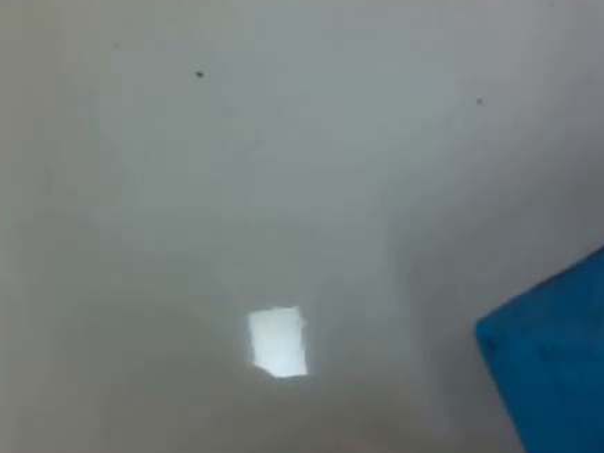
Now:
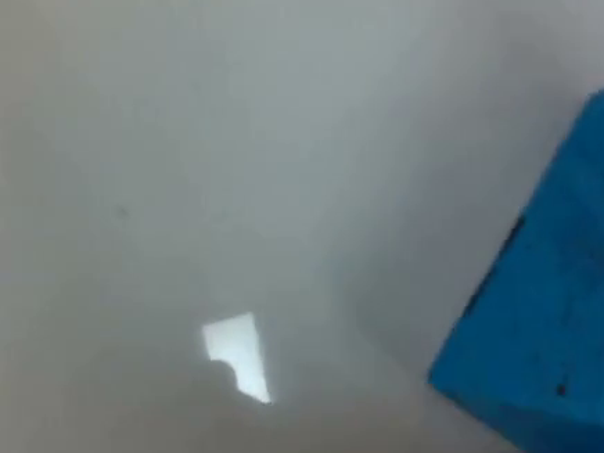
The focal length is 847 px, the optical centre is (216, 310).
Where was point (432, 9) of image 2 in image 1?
out of view
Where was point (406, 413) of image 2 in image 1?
out of view
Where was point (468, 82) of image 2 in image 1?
out of view
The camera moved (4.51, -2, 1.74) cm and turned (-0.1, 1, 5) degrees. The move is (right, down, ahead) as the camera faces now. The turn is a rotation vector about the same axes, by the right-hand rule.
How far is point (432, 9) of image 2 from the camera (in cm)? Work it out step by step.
Same point in image 1: out of view, so can't triangulate
Depth ≈ 12.7 cm
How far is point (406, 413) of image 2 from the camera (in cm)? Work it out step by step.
Same point in image 1: out of view, so can't triangulate
Depth ≈ 12.9 cm
